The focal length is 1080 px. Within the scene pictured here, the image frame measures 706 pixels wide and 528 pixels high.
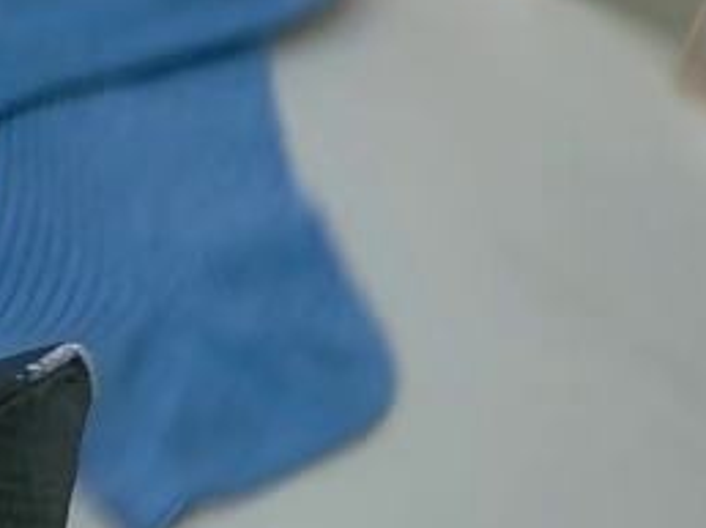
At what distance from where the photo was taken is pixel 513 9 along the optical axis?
1.247ft

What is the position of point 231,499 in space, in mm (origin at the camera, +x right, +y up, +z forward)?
(-24, -47, 213)

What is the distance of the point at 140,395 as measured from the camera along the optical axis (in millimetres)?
219

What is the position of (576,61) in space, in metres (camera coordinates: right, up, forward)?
(0.077, 0.069, 0.368)

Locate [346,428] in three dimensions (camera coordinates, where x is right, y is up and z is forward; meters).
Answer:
(-0.002, -0.035, 0.229)

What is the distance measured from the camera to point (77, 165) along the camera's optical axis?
261 millimetres

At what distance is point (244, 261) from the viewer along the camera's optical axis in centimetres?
25.2

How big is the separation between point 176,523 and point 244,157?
0.106m

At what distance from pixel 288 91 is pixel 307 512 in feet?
0.448

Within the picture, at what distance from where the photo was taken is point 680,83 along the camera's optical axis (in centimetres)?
37.4

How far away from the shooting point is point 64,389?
0.312 ft

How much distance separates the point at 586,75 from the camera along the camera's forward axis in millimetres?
364

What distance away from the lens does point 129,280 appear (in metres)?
0.240

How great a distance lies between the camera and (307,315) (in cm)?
24.6
